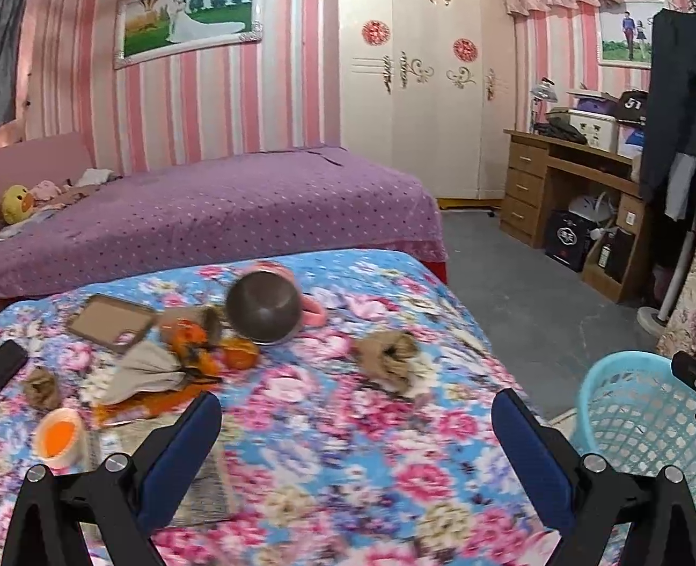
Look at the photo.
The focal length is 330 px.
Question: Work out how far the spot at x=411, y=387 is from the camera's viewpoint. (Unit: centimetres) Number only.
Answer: 26

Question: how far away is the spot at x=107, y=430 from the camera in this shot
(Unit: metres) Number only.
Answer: 0.19

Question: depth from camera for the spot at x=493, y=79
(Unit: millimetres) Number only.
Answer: 2194

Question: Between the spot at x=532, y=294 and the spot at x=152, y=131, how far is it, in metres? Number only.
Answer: 3.02

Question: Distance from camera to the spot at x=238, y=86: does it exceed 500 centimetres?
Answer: nope

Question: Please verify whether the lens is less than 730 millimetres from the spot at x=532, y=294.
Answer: nope

